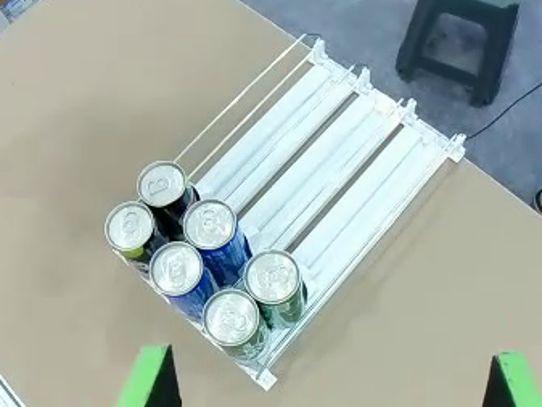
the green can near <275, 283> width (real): 48 mm
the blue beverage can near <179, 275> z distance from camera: 522 mm
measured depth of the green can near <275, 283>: 520 mm
